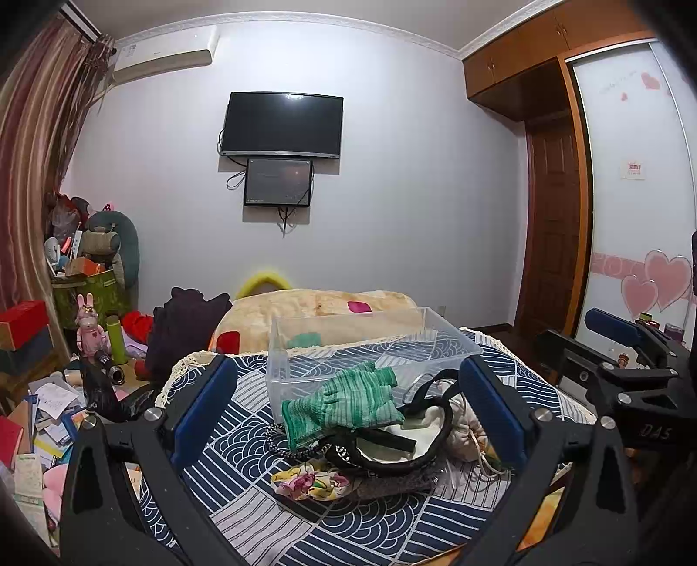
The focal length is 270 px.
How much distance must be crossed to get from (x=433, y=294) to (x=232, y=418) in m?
1.881

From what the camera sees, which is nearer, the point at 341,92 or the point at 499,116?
the point at 341,92

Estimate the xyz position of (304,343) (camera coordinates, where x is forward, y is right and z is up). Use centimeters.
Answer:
(41.4, -7.1, -9.8)

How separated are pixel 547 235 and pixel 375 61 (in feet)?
6.418

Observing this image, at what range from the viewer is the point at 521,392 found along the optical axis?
292 mm

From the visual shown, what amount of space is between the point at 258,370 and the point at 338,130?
5.050ft

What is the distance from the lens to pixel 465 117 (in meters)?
1.737

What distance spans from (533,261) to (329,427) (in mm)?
2447

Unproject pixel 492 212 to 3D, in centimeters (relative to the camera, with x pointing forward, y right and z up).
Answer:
(197.7, 121.5, 58.2)

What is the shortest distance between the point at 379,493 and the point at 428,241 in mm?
1842

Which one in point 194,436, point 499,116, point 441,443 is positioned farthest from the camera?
point 499,116

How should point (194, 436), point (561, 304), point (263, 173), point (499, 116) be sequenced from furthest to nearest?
point (499, 116) → point (561, 304) → point (263, 173) → point (194, 436)

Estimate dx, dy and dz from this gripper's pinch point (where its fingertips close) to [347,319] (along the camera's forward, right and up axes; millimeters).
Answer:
(288, -1, -25)

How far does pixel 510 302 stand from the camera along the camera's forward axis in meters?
2.248

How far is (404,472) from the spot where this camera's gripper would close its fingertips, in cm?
12.1

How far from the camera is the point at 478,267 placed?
6.722 feet

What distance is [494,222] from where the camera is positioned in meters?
1.998

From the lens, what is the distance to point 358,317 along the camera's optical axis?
1.381 feet

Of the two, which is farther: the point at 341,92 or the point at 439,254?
the point at 439,254

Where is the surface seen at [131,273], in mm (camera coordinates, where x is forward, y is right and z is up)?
(1235, -1320, 49)

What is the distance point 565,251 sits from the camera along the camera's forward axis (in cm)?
160.4

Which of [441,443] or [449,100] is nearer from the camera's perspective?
[441,443]

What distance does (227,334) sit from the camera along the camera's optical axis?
70.1 centimetres

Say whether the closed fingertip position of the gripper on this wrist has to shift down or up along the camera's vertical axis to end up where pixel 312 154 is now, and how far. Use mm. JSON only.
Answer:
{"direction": "up", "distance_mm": 796}

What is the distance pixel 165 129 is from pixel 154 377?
5.053 ft

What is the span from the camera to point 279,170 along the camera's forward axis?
1437 millimetres

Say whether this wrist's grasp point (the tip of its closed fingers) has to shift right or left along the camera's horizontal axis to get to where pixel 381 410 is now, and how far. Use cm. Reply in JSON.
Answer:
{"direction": "right", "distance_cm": 2.6}
